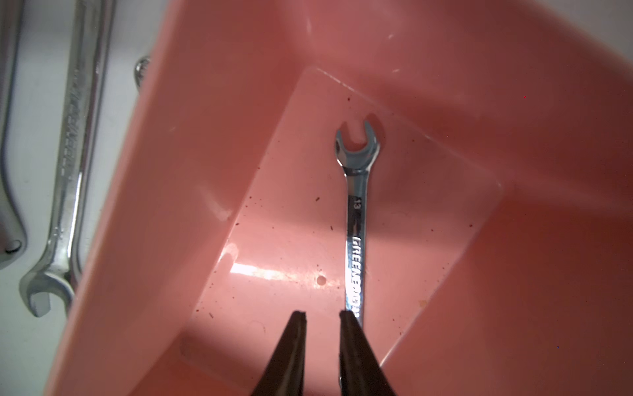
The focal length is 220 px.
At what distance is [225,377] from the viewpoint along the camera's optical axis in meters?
0.168

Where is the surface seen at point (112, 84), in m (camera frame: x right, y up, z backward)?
(-0.122, 0.063, -0.132)

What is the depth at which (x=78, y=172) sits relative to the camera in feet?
0.470

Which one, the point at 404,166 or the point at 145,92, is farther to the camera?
the point at 404,166

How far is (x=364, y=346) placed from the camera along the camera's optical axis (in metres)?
0.072

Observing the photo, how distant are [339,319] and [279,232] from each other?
7.1 cm

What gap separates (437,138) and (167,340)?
0.206 metres

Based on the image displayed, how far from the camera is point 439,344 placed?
0.132m

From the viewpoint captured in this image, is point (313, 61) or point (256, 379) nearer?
point (313, 61)

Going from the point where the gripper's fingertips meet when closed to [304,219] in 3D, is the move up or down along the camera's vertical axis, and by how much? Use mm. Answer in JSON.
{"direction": "up", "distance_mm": 37}

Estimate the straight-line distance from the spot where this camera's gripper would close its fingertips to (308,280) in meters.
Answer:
0.055

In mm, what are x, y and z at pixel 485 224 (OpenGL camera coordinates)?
(105, -16, -137)

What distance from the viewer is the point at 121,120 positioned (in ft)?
0.446

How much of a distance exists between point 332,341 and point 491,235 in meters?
0.121

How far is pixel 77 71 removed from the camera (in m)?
0.132

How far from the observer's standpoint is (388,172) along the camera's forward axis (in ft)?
0.443

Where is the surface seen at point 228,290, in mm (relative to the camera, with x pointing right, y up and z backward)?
(-61, -61, -155)

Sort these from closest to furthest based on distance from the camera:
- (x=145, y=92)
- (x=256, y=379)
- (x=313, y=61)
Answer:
(x=145, y=92), (x=313, y=61), (x=256, y=379)

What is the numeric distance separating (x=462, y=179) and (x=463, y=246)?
0.133 ft

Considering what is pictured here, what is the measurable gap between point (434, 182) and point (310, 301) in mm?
108

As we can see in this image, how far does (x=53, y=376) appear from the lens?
0.078 m

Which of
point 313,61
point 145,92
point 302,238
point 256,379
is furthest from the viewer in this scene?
point 256,379

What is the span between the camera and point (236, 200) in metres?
0.134

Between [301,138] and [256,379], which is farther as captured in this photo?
[256,379]

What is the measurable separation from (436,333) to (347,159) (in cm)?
11.3

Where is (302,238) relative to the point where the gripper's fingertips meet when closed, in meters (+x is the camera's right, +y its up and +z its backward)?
(-0.009, 0.026, -0.050)

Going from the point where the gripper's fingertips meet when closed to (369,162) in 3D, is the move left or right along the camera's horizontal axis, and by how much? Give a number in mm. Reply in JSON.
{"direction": "right", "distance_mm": 31}
